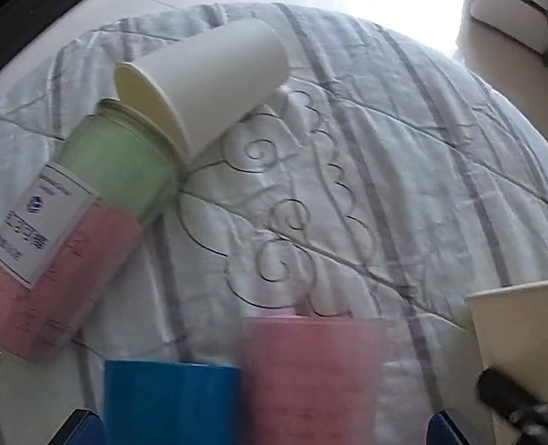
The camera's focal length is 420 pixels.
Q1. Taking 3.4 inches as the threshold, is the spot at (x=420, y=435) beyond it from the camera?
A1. yes

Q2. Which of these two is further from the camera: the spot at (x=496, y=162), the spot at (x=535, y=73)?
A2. the spot at (x=535, y=73)

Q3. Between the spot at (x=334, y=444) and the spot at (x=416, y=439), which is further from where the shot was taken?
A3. the spot at (x=416, y=439)

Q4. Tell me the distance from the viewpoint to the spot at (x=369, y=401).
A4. roughly 6.5 inches

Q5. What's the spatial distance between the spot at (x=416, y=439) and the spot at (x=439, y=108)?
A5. roughly 8.7 inches

